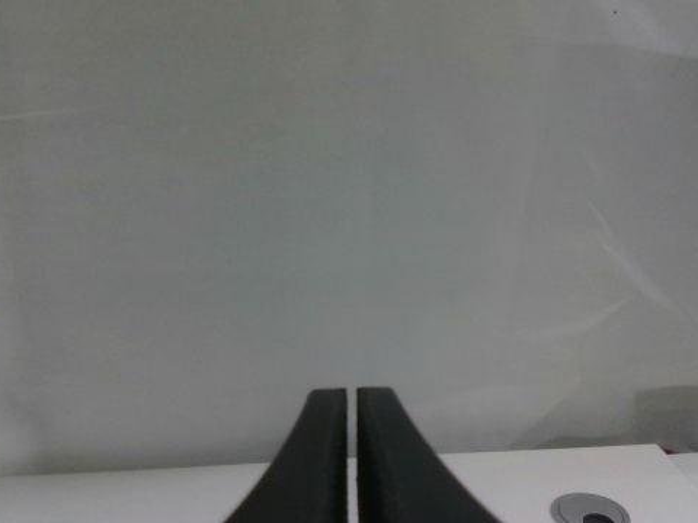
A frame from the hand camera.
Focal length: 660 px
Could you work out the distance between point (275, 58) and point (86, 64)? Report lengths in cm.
14.9 cm
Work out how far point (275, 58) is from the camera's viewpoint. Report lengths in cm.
52.9 cm
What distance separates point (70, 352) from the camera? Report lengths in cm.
57.5 cm
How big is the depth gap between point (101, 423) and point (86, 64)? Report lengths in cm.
8.1 cm
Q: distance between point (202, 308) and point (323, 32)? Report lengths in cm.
25.6 cm
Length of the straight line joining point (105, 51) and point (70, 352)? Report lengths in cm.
26.0 cm
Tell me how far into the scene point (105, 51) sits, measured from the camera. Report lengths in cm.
51.3 cm
